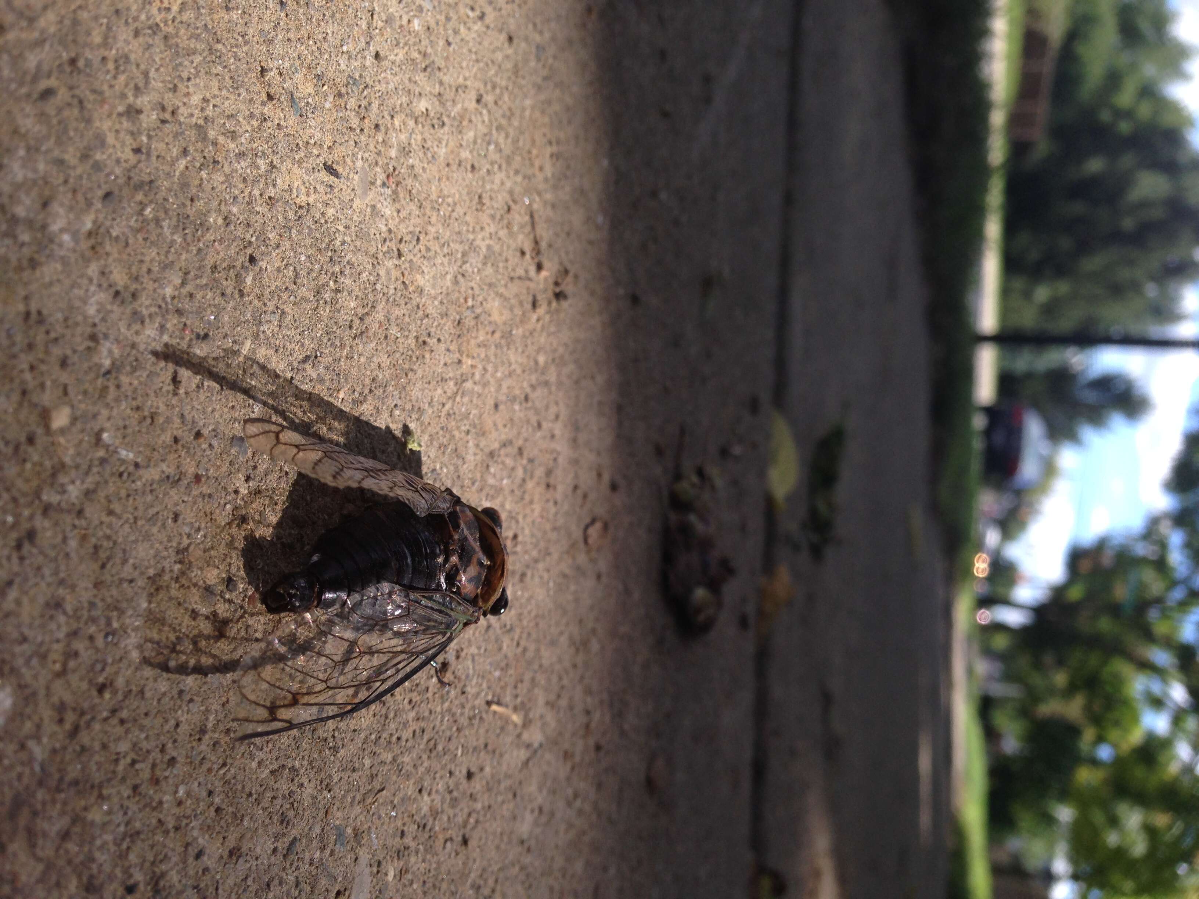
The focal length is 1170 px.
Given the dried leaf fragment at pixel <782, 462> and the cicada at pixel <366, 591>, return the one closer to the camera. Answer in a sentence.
The nearer to the camera, of the dried leaf fragment at pixel <782, 462> and the cicada at pixel <366, 591>, is the cicada.
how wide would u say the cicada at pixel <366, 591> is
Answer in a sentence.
The true width of the cicada at pixel <366, 591> is 0.048 metres.
